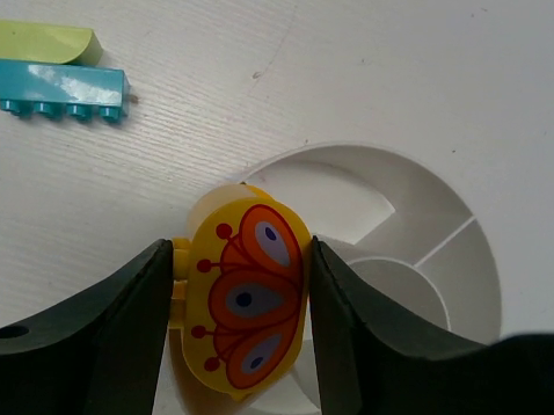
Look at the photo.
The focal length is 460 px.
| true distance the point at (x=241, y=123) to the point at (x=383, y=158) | 9.8 centimetres |
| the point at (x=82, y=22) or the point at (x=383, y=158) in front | the point at (x=383, y=158) |
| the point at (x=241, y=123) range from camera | 27.2 centimetres |
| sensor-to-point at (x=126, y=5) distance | 25.5 centimetres |
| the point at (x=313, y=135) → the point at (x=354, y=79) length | 4.5 centimetres |
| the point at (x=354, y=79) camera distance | 28.7 centimetres |
